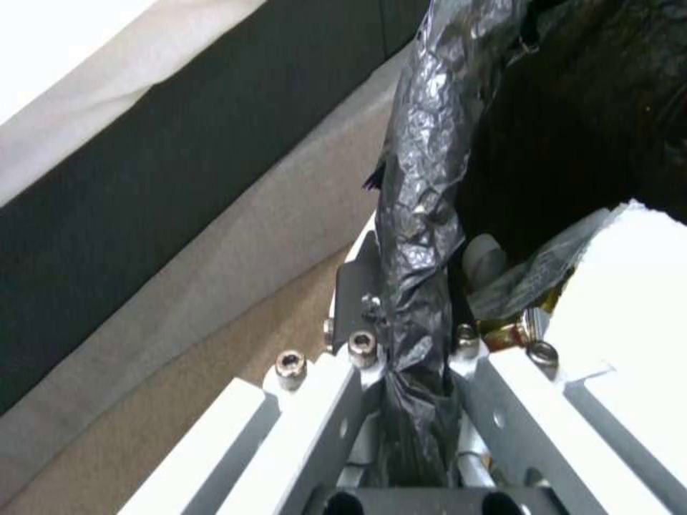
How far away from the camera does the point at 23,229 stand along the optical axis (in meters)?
0.26

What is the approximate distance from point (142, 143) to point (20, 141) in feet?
0.28

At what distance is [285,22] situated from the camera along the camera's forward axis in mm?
326

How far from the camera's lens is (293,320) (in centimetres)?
51.1

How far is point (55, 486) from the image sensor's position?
1.504 feet

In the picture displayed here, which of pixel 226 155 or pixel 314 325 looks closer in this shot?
pixel 226 155

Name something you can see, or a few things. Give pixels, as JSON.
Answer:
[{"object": "gold wrapper", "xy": [508, 332]}]

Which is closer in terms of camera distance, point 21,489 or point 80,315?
point 80,315

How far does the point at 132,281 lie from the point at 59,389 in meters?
0.18

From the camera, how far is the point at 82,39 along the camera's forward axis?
0.656ft

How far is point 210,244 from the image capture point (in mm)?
420

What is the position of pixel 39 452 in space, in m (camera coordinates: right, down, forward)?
(-0.399, 0.187, 0.448)

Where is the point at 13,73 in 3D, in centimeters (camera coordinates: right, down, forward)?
(-17.9, -7.7, 18.4)

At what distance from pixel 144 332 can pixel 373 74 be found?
38.3cm

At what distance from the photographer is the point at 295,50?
1.134 feet

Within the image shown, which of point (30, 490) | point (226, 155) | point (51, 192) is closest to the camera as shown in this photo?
point (51, 192)

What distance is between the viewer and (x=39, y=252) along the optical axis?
27.6 centimetres

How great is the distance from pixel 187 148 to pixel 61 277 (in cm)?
13.7
